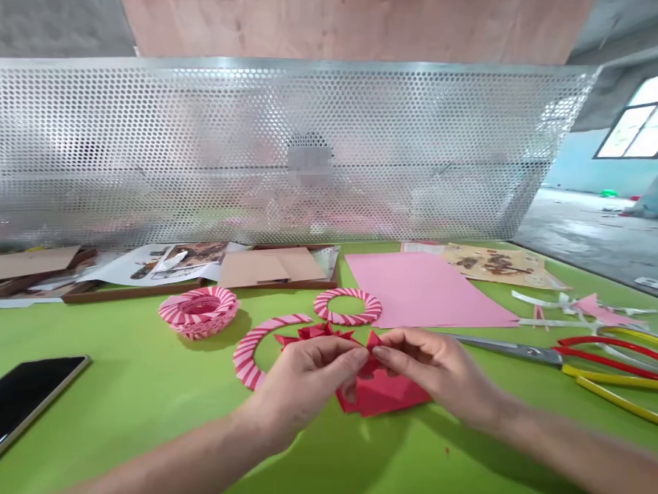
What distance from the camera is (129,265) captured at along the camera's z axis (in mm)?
496

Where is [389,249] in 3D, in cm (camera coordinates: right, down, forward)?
(16.0, 0.9, 63.1)

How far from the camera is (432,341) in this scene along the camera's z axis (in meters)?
0.207

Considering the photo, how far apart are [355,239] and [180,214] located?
68.3 centimetres

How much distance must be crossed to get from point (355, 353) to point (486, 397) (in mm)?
96

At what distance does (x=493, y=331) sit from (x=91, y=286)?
676 mm

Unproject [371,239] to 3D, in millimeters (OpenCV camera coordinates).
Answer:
(127, -31, 723)

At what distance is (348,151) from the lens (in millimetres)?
1039

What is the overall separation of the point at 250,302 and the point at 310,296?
11.0cm

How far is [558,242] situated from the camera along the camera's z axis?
267.9 cm

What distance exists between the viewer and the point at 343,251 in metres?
0.617

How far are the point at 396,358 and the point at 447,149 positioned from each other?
118.1 centimetres

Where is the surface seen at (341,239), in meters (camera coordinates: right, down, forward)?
(0.036, -0.030, 0.721)

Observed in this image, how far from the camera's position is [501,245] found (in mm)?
663

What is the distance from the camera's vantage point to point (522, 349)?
30.0 centimetres

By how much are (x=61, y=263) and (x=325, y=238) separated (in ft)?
2.048

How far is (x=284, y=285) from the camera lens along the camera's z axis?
0.418 m

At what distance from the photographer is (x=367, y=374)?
8.00 inches
